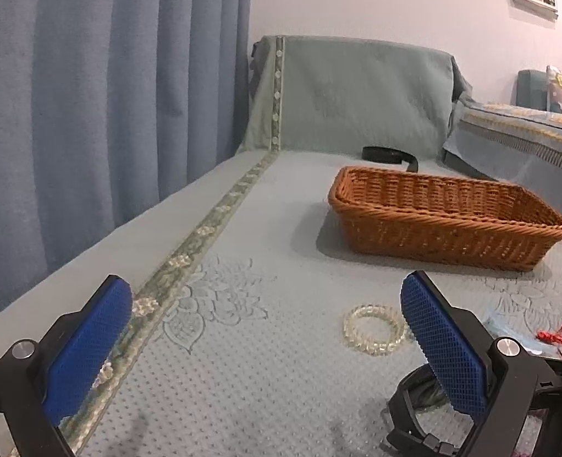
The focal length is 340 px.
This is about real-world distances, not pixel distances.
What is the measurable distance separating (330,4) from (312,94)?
450 mm

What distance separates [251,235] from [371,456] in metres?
0.30

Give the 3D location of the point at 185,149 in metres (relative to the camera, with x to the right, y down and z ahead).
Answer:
(-0.229, -0.185, 0.769)

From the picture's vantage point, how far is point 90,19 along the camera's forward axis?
363 mm

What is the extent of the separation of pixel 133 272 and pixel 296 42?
1.12m

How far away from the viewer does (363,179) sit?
47.6 centimetres

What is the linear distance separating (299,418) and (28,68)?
44.5cm

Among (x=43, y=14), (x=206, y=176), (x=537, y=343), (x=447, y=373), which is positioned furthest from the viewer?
(x=206, y=176)

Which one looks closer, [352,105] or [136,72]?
[136,72]

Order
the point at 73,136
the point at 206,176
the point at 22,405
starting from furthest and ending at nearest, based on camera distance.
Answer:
the point at 206,176
the point at 73,136
the point at 22,405

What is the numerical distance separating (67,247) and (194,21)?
24.62 inches

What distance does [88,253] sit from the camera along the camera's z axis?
36.2cm

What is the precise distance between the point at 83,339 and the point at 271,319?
18.9 centimetres

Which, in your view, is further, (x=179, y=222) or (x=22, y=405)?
(x=179, y=222)

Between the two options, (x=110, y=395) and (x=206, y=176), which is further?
(x=206, y=176)

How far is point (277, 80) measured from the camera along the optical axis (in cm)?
115.1

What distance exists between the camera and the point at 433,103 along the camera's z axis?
1097mm

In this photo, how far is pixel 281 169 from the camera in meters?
0.81

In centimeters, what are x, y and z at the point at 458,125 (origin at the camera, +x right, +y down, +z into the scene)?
(64.1, -34.6, 105.3)

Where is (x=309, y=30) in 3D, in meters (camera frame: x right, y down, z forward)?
(0.125, -0.805, 1.217)

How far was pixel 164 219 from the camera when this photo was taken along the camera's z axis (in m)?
0.46

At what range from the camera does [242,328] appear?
24.3cm

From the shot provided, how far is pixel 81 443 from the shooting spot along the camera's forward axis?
13.0 cm
